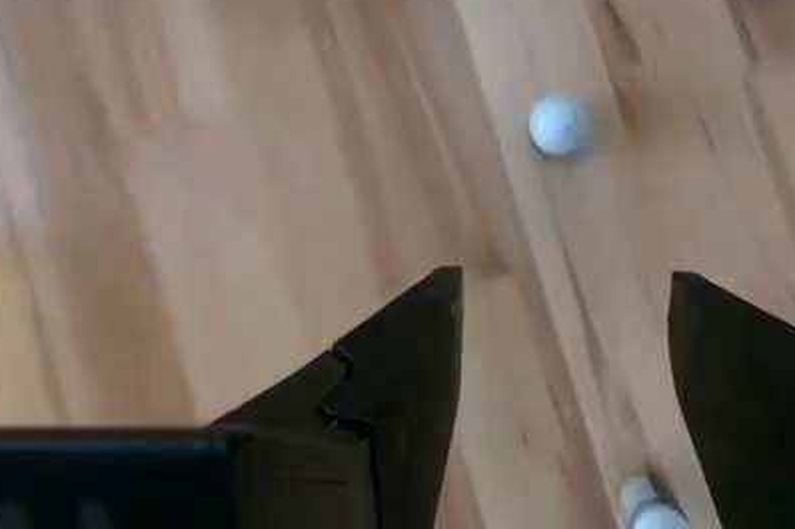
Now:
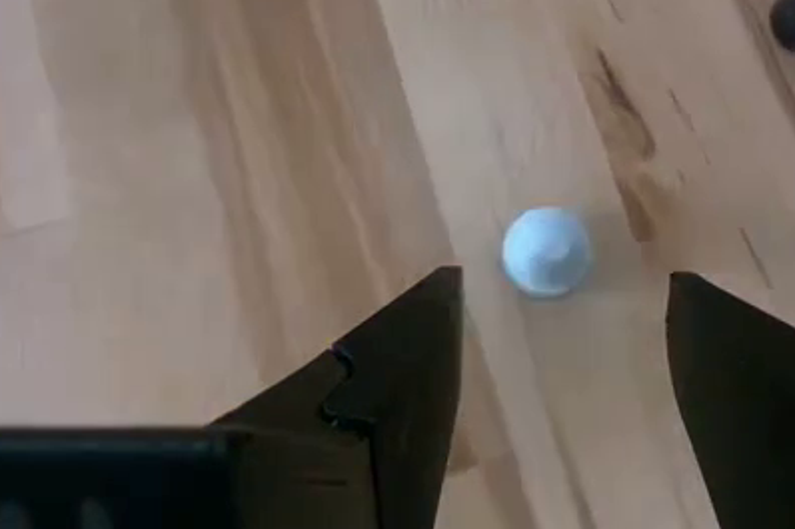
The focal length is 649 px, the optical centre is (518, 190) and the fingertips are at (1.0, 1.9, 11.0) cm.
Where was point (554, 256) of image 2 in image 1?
[565, 130]
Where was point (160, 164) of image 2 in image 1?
[287, 71]
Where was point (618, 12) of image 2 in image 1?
out of view
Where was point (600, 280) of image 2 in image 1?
[598, 147]
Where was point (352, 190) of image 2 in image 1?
[424, 89]
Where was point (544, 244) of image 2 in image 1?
[558, 121]
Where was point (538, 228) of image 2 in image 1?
[554, 110]
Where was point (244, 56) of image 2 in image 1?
out of view
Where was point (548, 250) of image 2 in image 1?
[560, 126]
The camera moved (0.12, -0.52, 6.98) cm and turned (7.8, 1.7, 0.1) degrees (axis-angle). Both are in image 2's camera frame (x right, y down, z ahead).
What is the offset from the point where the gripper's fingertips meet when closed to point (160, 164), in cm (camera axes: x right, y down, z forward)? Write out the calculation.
In image 1: (287, 71)
Lens distortion: small
Corrected for the turn = (287, 71) rotated by (-7.8, -1.7, -0.1) degrees = (269, 160)
Disparity in x = 269 - 160 = 109 px
Pixels from centre = 269 - 518 = -249 px
Depth = (focal length × move right - pixels from centre × move ahead) / disparity = (649 × 0.12 - (-249) × 6.98) / 109 = (77.88 - (-1738.02)) / 109 = 1815.9 / 109 = 16.7 cm
Right of the camera = (x - centre x) × depth / focal length = (160 - 518) × 16.7 / 649 = -9.2 cm
Down from the camera = (y - centre y) × depth / focal length = (164 - 190) × 16.7 / 649 = -0.7 cm
Offset = (right, down, depth) - fingertips = (-9.2, -0.7, 16.7) - (1.0, 1.9, 11.0) = (-10.2, -2.6, 5.7) cm
Would the fingertips close on that exact spot? no
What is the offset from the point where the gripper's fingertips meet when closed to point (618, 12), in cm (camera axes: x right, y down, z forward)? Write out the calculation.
In image 1: out of view, so can't triangulate
Depth ≈ 17.2 cm
Right of the camera = (x - centre x) × depth / focal length = (618 - 518) × 17.2 / 649 = 2.7 cm
Down from the camera = (y - centre y) × depth / focal length = (12 - 190) × 17.2 / 649 = -4.7 cm
Offset = (right, down, depth) - fingertips = (2.7, -4.7, 17.2) - (1.0, 1.9, 11.0) = (1.7, -6.6, 6.2) cm
Would the fingertips close on that exact spot? no
